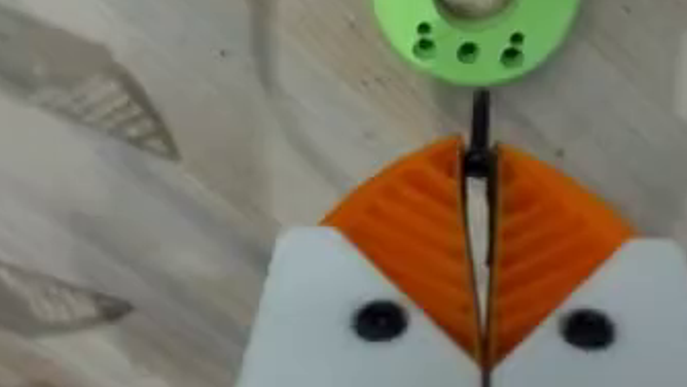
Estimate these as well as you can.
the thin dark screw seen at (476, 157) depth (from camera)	0.18m
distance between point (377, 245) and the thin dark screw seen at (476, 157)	0.04m
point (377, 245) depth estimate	0.17m
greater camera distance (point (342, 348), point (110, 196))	Point (110, 196)
